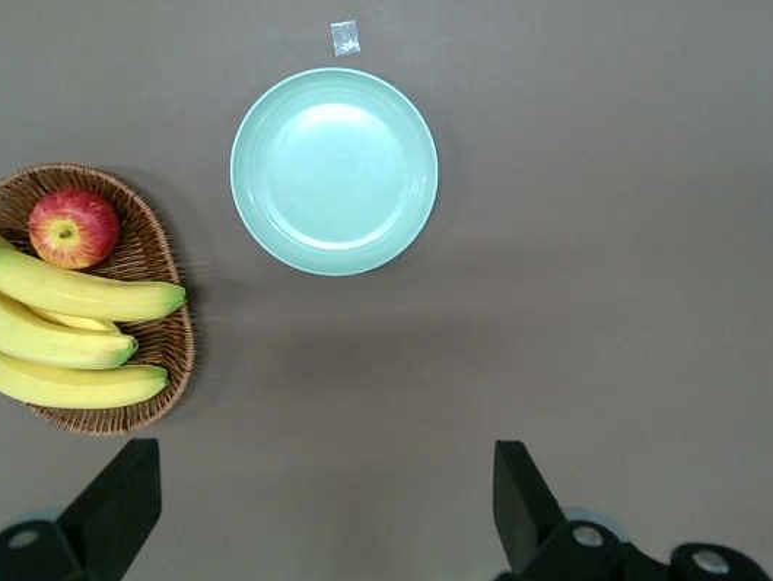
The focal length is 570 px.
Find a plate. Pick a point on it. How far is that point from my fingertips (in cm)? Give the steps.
Where the fingertips would meet: at (329, 452), depth ≈ 16.4 cm
Plate: at (333, 155), depth ≈ 55.4 cm
Ahead = object depth - fingertip depth = 55.4 - 16.4 = 39.0 cm
Right of the fingertips ≈ -2.0 cm
Down from the fingertips ≈ -14.3 cm
Distance = √(ahead² + right² + down²) = √(39.0² + (-2.0)² + (-14.3)²) = 41.6 cm
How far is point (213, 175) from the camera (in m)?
0.563
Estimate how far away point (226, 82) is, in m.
0.547
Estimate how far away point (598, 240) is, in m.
0.569
